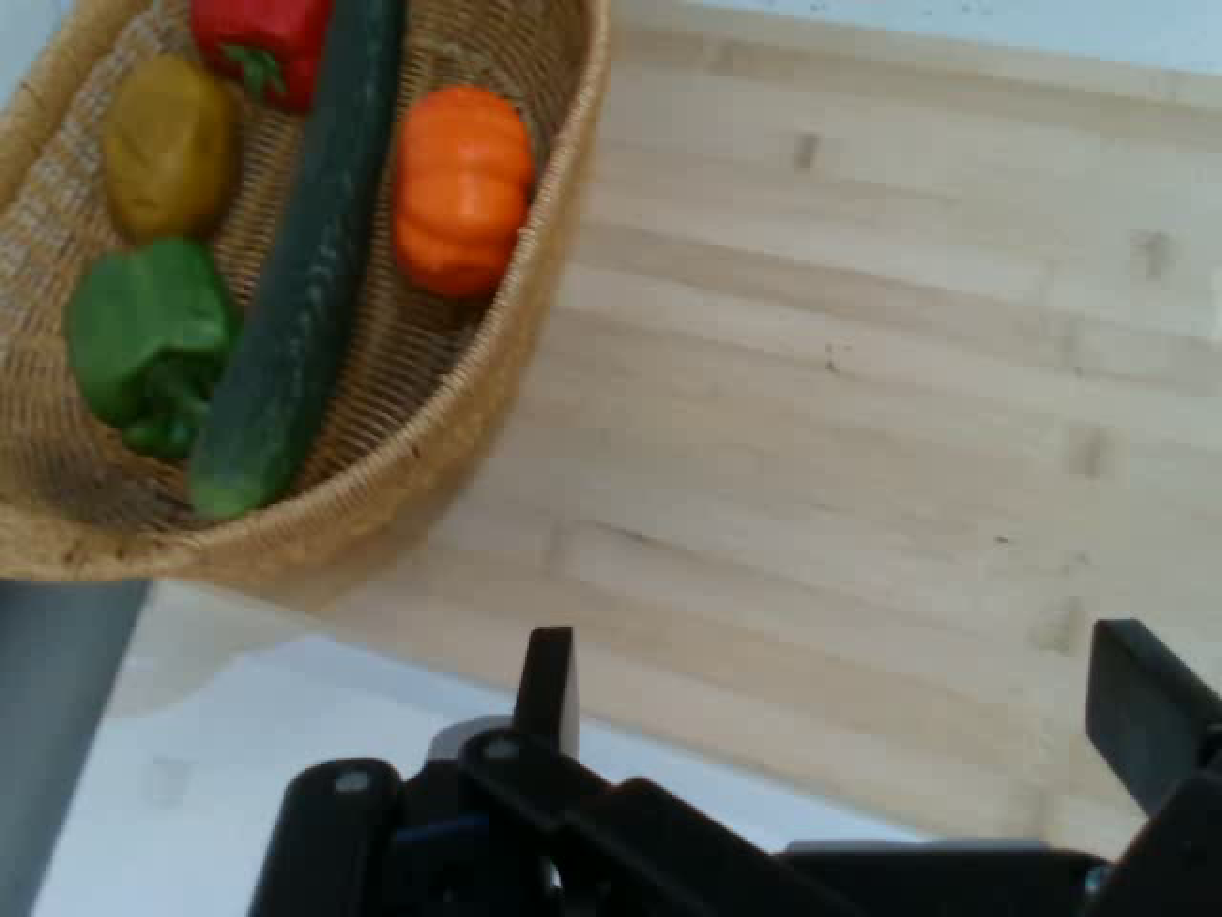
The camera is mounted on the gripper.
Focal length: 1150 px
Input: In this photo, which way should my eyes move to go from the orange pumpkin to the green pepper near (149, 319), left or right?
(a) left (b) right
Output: a
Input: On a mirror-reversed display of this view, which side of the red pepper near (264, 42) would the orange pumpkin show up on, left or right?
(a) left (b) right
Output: a
